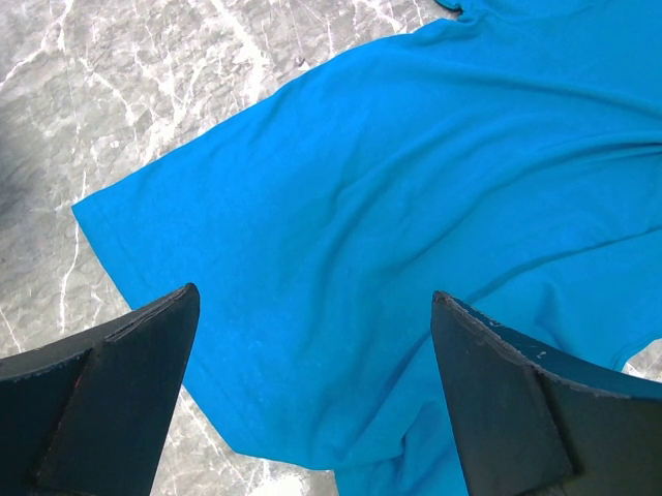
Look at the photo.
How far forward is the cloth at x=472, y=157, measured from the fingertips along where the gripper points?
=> 19.3 cm
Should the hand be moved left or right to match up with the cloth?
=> Right
